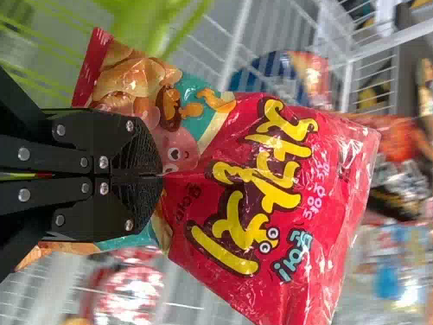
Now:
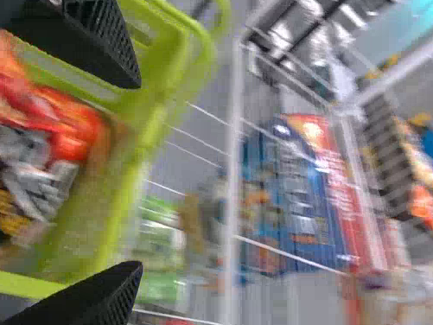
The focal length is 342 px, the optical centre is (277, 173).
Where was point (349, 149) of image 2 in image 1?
[344, 98]
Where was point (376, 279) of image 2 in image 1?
hidden
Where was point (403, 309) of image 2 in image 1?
hidden
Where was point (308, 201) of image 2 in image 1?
hidden
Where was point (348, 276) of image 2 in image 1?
hidden
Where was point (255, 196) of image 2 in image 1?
hidden
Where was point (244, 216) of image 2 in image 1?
hidden
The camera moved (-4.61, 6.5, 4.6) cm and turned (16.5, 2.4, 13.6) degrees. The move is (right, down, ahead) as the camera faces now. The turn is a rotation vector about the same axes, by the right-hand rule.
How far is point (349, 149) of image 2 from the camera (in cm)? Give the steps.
In image 1: (344, 98)
Lens distortion: small
Corrected for the turn = (344, 98) rotated by (-16.5, -2.4, -13.6) degrees = (320, 185)
Parallax in y = 185 - 149 = 36 px
Pixels from centre = 185 - 173 = 12 px
Depth = (focal length · move down - pixels from centre · move ahead) / parallax = (342 · 6.5 - 12 · 4.6) / 36 = (2223 - 55.2) / 36 = 2167.8 / 36 = 60.2 cm
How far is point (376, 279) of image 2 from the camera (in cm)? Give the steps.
In image 1: hidden, so can't triangulate
Depth by eye ≈ 35.3 cm
